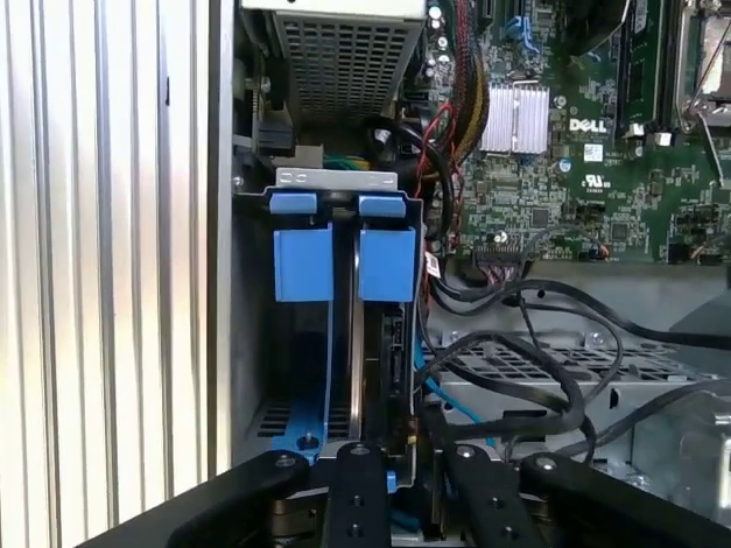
Find which of the perforated cage seen at column 652, row 365 and the disk seen at column 387, row 262 lies farther from the camera. -> the perforated cage
Say which is more distant from the camera: the spot at column 278, row 288 or the spot at column 464, row 328. -> the spot at column 464, row 328
Work out how far the disk seen at column 387, row 262 is from the spot at column 464, row 328. -> ~17.0 cm
distance from camera to the spot at column 682, row 448? -> ~20.7 cm
Which is closer to where the photo was taken from, the spot at column 613, row 400 or the spot at column 618, row 246? -> the spot at column 613, row 400
Estimate the distance from the camera to the spot at column 170, row 241. -> ~31.3 cm
